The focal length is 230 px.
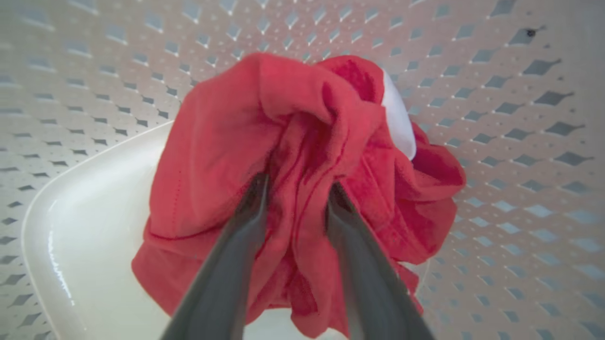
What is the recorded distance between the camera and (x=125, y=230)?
15.5 centimetres

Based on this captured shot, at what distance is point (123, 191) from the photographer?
0.152 m

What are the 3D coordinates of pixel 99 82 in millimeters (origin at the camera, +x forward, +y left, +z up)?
(85, 78, 30)

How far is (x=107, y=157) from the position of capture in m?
0.136

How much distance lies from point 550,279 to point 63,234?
0.275 m

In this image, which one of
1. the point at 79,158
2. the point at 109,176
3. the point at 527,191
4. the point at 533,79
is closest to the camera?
the point at 533,79

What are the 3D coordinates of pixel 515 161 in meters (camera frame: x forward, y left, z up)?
(0.100, -0.096, 0.000)

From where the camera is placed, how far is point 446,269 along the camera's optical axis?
0.501 feet

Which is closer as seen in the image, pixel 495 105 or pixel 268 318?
pixel 495 105

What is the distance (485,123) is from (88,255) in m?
0.250

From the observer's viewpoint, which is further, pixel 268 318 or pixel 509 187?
pixel 268 318

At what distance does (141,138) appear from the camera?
0.448 ft

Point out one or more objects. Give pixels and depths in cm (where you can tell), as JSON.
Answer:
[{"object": "cream-white perforated plastic basket", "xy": [71, 227], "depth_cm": 14.6}, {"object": "crumpled bright red clothing", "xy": [222, 142]}]

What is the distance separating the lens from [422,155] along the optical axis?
13.6cm

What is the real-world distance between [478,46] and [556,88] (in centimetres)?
3.0

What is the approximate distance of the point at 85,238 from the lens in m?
0.150

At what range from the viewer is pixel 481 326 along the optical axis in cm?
12.5

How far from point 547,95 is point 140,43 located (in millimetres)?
146
